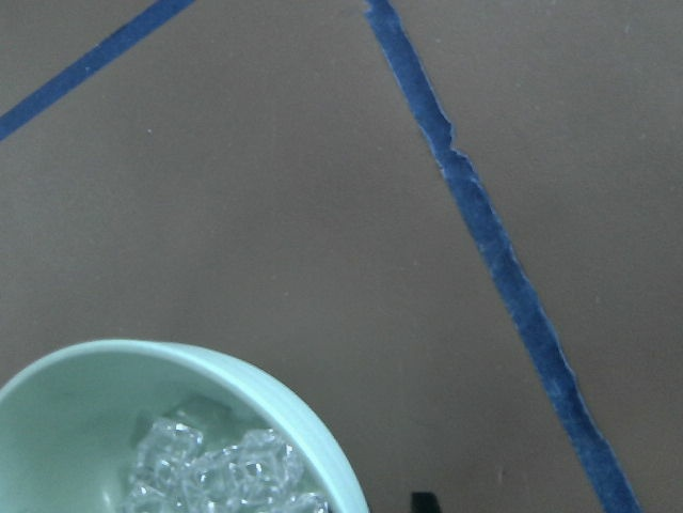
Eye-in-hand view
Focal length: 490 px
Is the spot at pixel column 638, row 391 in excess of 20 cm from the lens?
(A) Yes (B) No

(B) No

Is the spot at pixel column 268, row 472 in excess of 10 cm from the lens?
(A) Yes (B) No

(A) Yes

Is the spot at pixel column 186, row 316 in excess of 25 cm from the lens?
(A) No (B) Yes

(A) No

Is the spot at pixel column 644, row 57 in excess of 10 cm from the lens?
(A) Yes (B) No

(A) Yes

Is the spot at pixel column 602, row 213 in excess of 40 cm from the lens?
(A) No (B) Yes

(A) No

